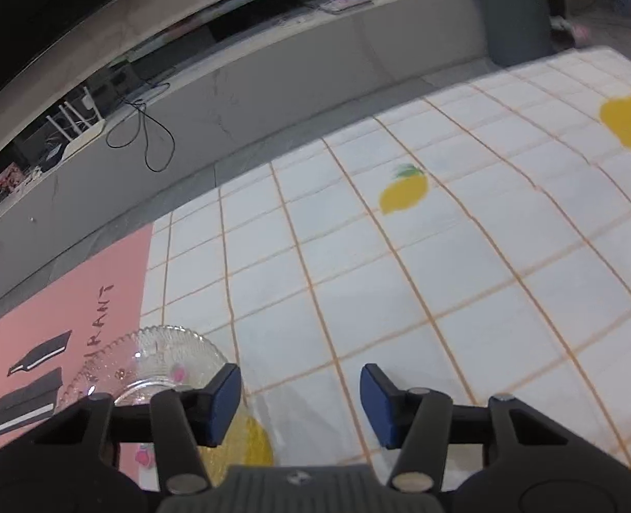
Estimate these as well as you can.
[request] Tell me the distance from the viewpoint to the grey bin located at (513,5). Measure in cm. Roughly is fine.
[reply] Depth: 94 cm.
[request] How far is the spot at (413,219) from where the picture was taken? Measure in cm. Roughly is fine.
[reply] 23 cm, roughly.
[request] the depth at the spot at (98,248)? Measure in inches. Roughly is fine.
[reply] Somewhere near 49 in.
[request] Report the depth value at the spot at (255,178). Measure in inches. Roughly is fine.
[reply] I'd estimate 13 in.
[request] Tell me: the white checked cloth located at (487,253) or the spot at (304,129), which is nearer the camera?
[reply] The white checked cloth located at (487,253), I think.
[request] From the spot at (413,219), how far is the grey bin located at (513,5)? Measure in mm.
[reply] approx 1226 mm
